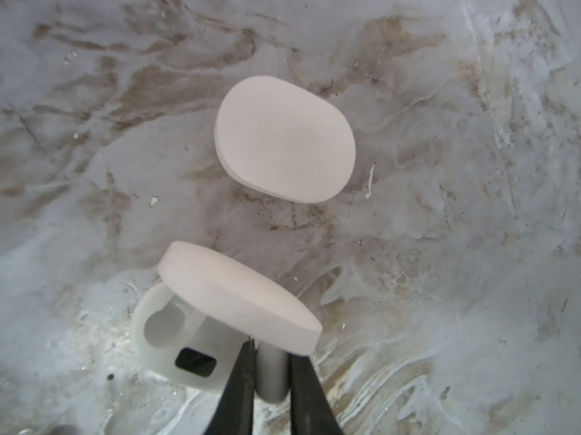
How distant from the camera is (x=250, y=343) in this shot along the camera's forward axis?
3.11 inches

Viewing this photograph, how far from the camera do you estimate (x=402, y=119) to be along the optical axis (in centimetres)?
14.5

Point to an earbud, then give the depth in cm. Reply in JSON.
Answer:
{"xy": [271, 376], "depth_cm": 7.2}

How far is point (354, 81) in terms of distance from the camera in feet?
0.433

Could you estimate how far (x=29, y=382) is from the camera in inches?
3.56

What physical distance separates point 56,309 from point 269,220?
0.310 ft

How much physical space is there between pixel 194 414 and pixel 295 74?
0.162 m

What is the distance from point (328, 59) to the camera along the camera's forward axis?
4.96 inches

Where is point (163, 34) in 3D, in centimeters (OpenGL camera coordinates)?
(-5.3, 7.2, -9.8)

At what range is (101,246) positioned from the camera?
96 mm

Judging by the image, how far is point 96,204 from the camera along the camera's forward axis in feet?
0.308

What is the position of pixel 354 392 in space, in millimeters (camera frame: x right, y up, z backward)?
(37, -96, -147)

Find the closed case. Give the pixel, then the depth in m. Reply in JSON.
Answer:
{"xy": [284, 139], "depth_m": 0.094}

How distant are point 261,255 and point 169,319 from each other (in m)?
0.048

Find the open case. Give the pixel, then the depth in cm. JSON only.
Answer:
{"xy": [163, 339], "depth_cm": 9.1}

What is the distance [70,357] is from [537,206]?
294 millimetres

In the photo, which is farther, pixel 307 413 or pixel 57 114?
pixel 57 114

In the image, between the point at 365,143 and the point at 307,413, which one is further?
the point at 365,143

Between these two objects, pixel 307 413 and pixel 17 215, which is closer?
pixel 307 413

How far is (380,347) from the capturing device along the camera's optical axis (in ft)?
0.496
